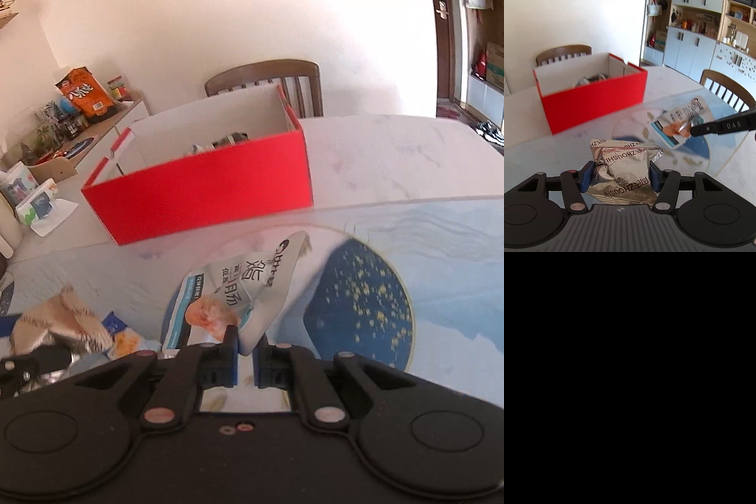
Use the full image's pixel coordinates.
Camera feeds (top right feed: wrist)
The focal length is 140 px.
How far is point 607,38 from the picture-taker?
110.5 cm

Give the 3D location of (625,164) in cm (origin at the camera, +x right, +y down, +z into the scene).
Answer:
(-0.4, 3.5, 12.9)

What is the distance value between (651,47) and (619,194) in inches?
124.69

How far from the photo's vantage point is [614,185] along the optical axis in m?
0.118

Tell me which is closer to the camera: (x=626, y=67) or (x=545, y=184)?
(x=545, y=184)

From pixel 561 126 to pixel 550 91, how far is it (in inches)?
7.84

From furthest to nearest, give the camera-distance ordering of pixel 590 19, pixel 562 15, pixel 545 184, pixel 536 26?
pixel 590 19 > pixel 562 15 > pixel 536 26 > pixel 545 184

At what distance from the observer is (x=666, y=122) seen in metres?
0.249

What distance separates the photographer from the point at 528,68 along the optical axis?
86.9 centimetres

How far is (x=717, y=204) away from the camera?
2.13 inches

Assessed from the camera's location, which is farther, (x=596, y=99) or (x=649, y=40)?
(x=649, y=40)

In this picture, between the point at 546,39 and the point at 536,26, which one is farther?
the point at 546,39

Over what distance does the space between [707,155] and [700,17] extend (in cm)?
275.3

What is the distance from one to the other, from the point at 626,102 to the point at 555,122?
0.196 m

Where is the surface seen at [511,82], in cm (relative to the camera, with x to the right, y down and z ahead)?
(-94.4, -36.2, 83.1)

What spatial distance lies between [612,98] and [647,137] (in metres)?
0.127

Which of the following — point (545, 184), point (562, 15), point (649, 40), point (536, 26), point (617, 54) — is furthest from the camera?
point (649, 40)

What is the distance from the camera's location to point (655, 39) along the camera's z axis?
257.7 cm

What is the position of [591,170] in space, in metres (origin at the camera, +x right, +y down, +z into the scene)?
(-0.035, 0.041, 0.126)

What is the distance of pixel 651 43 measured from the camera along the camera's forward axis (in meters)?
2.704

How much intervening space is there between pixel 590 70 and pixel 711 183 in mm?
505

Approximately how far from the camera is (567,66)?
1.363 ft

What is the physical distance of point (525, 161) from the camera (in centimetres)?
24.5
